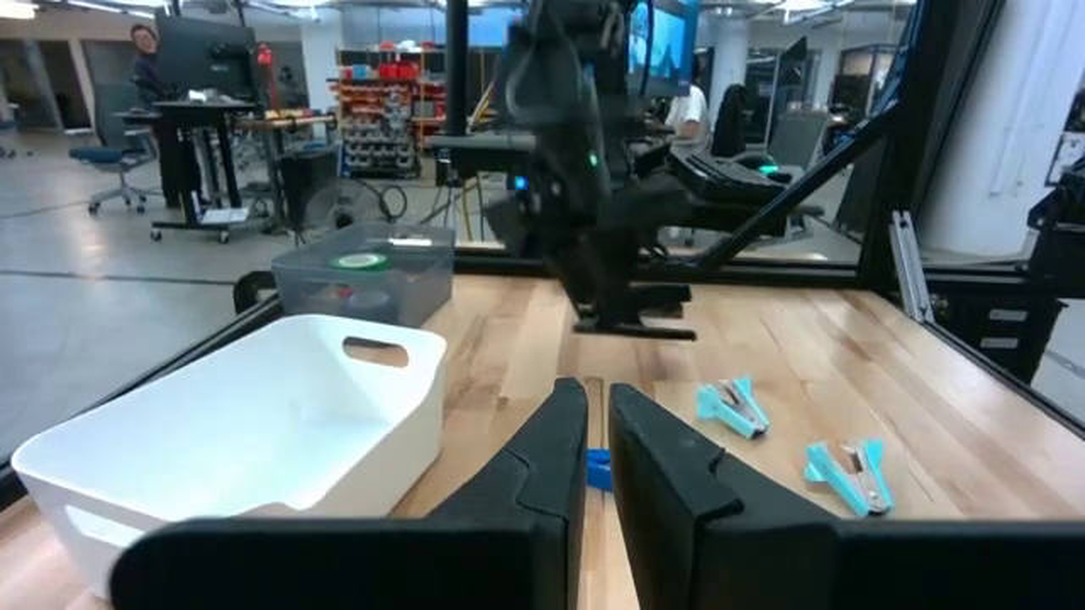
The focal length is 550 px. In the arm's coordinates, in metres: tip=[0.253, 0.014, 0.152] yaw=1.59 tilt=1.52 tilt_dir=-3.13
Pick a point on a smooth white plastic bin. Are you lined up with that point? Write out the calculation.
Smooth white plastic bin: at (283, 431)
Going straight down, the gripper lands: below the image
Offset right in the image ≈ -0.195 m
Offset up in the image ≈ 0.230 m
Image right, in the arm's axes = (cos(yaw), sin(yaw)) = (cos(1.59), sin(1.59)) = (-0.019, 1.000)
Image up, in the arm's axes = (-sin(yaw), cos(yaw)) = (-1.000, -0.019)
Move = offset right × image right + offset up × image up = -0.195 × (-0.019, 1.000) + 0.230 × (-1.000, -0.019) = (-0.226, -0.199) m
Target = tip + move = (0.253, 0.014) + (-0.226, -0.199) = (0.027, -0.185) m
Distance to move = √((-0.226)² + (-0.199)²) = 0.301 m
Lined up (within 0.02 m)? 0.301 ≥ 0.02, so no
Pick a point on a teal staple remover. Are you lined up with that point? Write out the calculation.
Teal staple remover: at (724, 397)
Going straight down, the gripper lands: below the image
Offset right in the image ≈ 0.144 m
Offset up in the image ≈ 0.311 m
Image right, in the arm's axes = (cos(yaw), sin(yaw)) = (cos(1.59), sin(1.59)) = (-0.019, 1.000)
Image up, in the arm's axes = (-sin(yaw), cos(yaw)) = (-1.000, -0.019)
Move = offset right × image right + offset up × image up = 0.144 × (-0.019, 1.000) + 0.311 × (-1.000, -0.019) = (-0.314, 0.138) m
Target = tip + move = (0.253, 0.014) + (-0.314, 0.138) = (-0.061, 0.152) m
Distance to move = √((-0.314)² + 0.138²) = 0.343 m
Lined up (within 0.02 m)? 0.343 ≥ 0.02, so no
